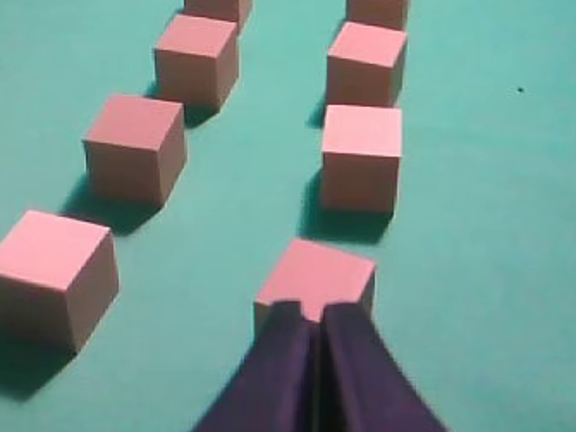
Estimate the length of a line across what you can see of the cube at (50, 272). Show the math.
Real size ~ 3.8 cm
Endpoints: (32, 338), (66, 219)
Apparent size = sqrt((66 - 32)**2 + (338 - 219)**2) = 124 px
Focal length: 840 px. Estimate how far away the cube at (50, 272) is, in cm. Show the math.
Distance from the camera = focal length * real size / apparent size = 840 * 3.8 / 124 = 25.7 cm
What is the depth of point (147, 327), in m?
0.278
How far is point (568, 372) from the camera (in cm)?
27.1
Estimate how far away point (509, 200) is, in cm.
33.5
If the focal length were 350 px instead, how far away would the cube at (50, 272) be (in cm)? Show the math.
Distance from the camera = focal length * real size / apparent size = 350 * 3.8 / 124 = 10.7 cm
